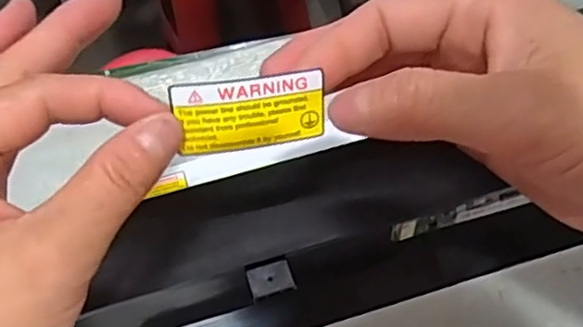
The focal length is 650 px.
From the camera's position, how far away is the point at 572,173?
0.566ft

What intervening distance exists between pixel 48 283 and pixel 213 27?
136.7 cm

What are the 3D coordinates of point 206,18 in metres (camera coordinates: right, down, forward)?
(-0.194, -0.331, 1.487)

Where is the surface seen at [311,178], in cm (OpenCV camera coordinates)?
(0.8, 0.6, 25.0)

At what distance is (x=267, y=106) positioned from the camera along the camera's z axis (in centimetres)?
20.9

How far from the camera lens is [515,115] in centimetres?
16.9

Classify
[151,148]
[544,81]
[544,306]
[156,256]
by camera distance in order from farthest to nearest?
[544,306], [156,256], [151,148], [544,81]

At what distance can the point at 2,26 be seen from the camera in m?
0.236

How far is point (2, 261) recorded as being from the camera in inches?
6.65

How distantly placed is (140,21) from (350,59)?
192.3 centimetres

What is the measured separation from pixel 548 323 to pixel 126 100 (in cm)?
30.5

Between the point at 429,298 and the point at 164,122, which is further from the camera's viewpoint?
the point at 429,298

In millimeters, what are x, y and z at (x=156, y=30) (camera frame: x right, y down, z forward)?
(-418, -412, 2022)

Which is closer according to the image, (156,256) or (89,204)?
(89,204)

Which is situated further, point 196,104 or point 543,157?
point 196,104

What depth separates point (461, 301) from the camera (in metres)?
0.405

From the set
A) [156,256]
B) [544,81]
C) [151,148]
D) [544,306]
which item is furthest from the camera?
[544,306]

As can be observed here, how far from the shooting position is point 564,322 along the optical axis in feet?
1.281

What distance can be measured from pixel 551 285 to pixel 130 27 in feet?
5.982

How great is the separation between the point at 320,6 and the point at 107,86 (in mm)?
1959

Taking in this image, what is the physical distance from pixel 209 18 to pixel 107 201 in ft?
4.436

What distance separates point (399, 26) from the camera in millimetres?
207

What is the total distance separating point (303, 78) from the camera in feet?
0.682
